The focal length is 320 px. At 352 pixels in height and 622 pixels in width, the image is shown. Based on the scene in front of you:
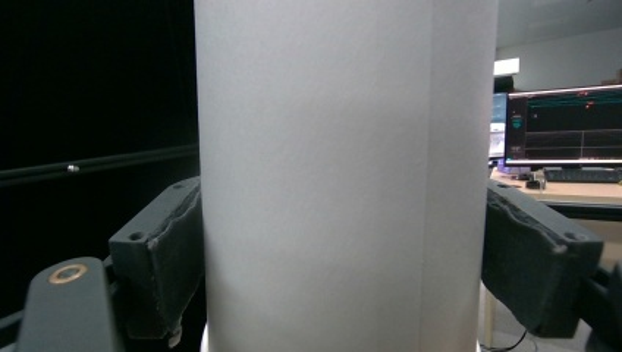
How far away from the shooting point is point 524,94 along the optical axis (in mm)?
1501

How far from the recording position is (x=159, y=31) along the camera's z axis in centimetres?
114.5

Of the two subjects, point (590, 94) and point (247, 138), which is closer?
point (247, 138)

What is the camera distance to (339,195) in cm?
5.7

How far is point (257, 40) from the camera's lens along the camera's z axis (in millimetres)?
55

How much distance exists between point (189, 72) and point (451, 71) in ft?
4.482

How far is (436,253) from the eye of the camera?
0.205 feet

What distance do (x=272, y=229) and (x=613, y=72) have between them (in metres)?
6.033

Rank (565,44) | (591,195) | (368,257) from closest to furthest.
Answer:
(368,257) → (591,195) → (565,44)

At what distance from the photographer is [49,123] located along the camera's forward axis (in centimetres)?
86.9

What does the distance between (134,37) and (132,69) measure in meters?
0.110

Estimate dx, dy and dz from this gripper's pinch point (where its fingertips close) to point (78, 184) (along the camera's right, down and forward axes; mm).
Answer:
(-685, 13, 812)

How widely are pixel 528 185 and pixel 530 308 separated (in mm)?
1509

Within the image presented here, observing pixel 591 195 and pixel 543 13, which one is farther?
pixel 543 13

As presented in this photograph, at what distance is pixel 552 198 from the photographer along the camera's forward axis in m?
1.162

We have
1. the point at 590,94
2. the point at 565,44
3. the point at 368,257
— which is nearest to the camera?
the point at 368,257

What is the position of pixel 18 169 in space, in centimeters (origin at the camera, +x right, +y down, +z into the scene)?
(-74.6, -1.9, 80.9)

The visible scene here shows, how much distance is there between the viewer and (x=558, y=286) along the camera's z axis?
66 millimetres

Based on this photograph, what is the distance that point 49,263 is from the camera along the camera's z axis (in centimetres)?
87.0

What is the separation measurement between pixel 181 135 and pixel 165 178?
18.2cm

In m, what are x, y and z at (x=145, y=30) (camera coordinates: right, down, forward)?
(-0.570, -0.512, 1.102)

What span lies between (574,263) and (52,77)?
1154 millimetres

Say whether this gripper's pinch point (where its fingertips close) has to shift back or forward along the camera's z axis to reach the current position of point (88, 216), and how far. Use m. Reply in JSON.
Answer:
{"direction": "forward", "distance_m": 0.839}

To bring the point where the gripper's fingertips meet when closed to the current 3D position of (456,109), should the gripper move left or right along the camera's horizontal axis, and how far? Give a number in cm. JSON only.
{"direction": "right", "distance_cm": 1.8}

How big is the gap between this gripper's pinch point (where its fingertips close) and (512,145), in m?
1.755

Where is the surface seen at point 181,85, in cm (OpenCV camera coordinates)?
(-49.8, -35.4, 123.2)
